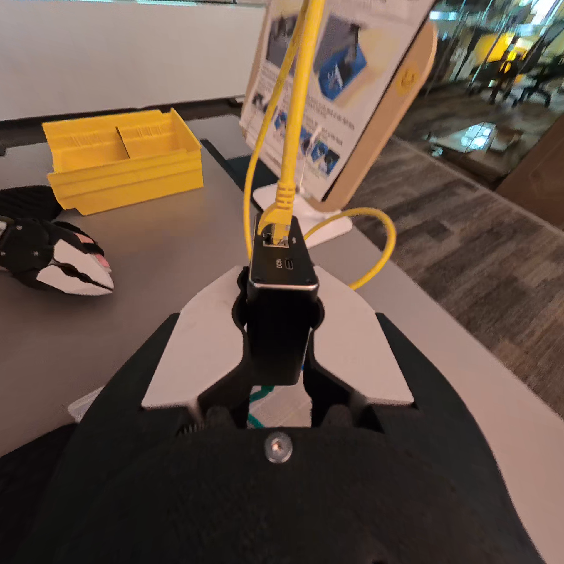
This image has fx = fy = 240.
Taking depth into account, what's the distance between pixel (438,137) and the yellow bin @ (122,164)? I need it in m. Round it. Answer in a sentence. Between pixel (438,137) and the yellow bin @ (122,164), the distance is 3.46m.
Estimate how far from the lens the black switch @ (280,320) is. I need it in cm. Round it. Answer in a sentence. Measured from the camera, the black switch @ (280,320) is 10cm away.
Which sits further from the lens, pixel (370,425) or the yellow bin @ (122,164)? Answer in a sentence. Between the yellow bin @ (122,164) and pixel (370,425), the greater distance from the camera belongs to the yellow bin @ (122,164).
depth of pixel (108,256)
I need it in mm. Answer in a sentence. Pixel (108,256) appears at a camera distance of 449mm.
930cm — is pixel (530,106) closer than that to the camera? Yes
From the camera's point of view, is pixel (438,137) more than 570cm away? No
